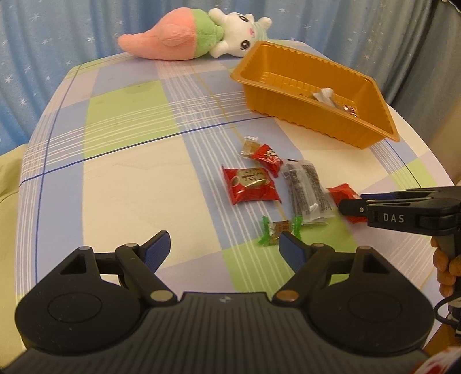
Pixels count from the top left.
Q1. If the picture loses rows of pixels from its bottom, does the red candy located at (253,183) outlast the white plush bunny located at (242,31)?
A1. no

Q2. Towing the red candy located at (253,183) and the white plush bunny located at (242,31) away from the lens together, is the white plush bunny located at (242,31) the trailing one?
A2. no

